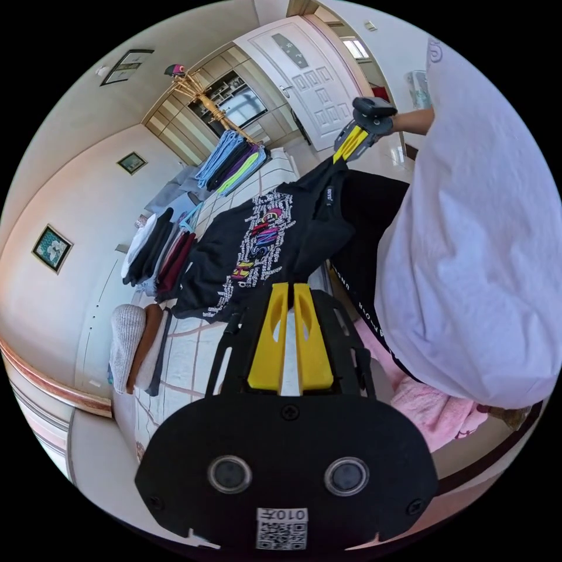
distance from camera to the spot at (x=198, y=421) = 1.6 in
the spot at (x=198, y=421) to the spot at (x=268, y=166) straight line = 47.9 in
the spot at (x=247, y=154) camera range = 34.8 in
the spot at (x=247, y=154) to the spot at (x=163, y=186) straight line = 131.8 in
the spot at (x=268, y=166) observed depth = 35.9 in
